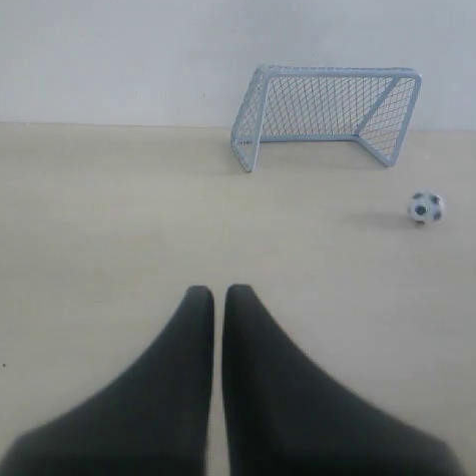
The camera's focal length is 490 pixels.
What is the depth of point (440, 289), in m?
0.438
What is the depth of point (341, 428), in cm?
6.1
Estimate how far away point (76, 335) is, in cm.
36.5
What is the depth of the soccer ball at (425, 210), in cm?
49.0
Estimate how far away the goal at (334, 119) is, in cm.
64.2
